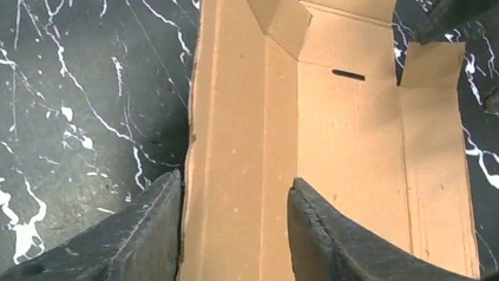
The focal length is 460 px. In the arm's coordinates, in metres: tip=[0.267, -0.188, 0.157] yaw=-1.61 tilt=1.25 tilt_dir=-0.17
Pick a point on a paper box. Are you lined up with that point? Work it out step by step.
Paper box: pixel (365, 138)
Going straight down, the gripper lands at: (149, 238)
Error right in the picture ≈ 0.156 m
Error up in the picture ≈ 0.081 m
Picture right, in the arm's axes = (cos(yaw), sin(yaw)) = (cos(-1.61), sin(-1.61)) = (-0.039, -0.999)
Picture up, in the arm's axes = (-sin(yaw), cos(yaw)) = (0.999, -0.039)
Move = error right * picture right + error up * picture up = 0.156 * (-0.039, -0.999) + 0.081 * (0.999, -0.039) = (0.075, -0.159) m
Target = tip + move = (0.267, -0.188) + (0.075, -0.159) = (0.342, -0.347) m
Distance to move = sqrt(0.075^2 + (-0.159)^2) = 0.176 m
Lined up (within 0.02 m)? 0.176 >= 0.02, so no
